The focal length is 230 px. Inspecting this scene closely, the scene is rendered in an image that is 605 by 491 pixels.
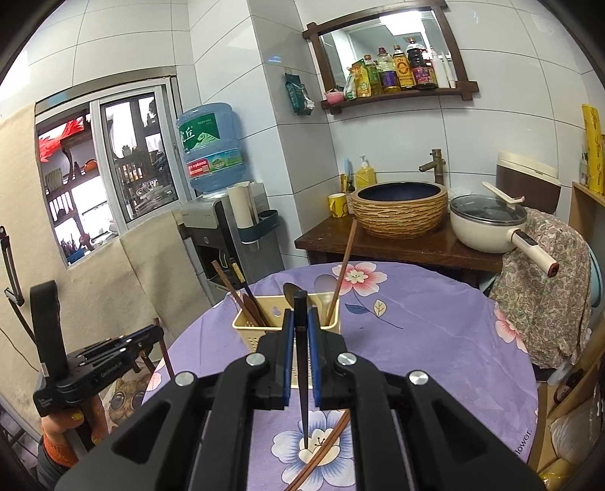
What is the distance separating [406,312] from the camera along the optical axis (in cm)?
44.0

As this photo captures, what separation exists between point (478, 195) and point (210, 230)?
3.433 ft

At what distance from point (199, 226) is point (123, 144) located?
2.043 feet

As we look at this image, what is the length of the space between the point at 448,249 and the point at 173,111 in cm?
135.1

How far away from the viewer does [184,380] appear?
0.208ft

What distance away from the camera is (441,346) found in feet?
1.090

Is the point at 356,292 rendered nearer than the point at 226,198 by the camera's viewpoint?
Yes

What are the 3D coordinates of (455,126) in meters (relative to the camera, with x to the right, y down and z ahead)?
(0.661, -0.558, 0.720)

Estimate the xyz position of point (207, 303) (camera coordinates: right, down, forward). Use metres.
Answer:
(-0.524, 0.262, 1.197)

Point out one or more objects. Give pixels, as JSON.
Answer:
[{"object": "cloth-draped chair", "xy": [545, 272]}, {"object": "black chopstick", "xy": [301, 378]}]

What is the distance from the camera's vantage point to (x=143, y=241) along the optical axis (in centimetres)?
88.3

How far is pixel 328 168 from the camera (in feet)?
3.645

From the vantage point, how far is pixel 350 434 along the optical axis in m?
0.249

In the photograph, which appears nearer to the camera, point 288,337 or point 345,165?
point 288,337

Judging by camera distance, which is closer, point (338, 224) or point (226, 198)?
point (226, 198)

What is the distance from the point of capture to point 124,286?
0.817 metres

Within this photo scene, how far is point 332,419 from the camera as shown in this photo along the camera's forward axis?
0.279 m

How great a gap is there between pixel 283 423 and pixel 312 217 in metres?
0.880
